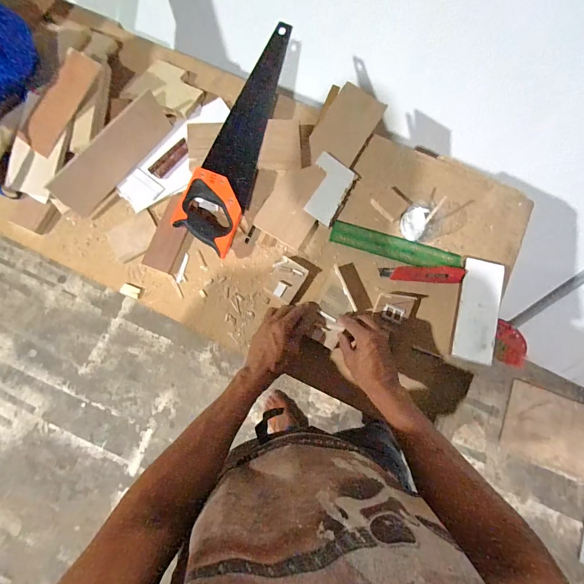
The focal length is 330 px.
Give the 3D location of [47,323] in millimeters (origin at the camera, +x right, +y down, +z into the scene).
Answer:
(-1053, 135, 1426)

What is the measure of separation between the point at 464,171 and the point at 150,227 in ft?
2.123

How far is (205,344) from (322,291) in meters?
0.916

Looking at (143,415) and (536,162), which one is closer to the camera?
(536,162)

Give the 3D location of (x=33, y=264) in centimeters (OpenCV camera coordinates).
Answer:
(-111.4, -12.0, 142.3)

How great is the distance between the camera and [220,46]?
3.395 ft

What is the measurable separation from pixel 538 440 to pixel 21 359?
220.9 cm

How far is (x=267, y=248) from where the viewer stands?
64.4cm

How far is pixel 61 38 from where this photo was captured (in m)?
0.659

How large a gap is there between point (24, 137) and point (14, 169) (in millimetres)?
62

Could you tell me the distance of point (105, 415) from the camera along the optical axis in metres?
1.356

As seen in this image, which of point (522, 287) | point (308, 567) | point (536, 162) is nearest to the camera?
point (308, 567)

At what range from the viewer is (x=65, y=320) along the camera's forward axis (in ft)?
4.697

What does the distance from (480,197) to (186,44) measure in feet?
3.282

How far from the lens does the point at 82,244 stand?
0.634 m

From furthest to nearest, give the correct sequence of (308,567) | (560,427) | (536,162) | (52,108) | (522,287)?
(560,427), (522,287), (536,162), (52,108), (308,567)

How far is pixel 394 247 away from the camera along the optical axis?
66.2cm

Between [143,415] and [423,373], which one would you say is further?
[143,415]

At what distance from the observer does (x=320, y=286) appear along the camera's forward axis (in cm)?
62.6

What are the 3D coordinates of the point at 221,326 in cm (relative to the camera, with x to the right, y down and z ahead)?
(-13.0, 6.5, 61.5)

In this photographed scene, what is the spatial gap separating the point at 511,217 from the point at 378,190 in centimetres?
28.4

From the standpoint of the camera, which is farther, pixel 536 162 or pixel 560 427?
pixel 560 427

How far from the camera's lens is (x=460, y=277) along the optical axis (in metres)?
0.633
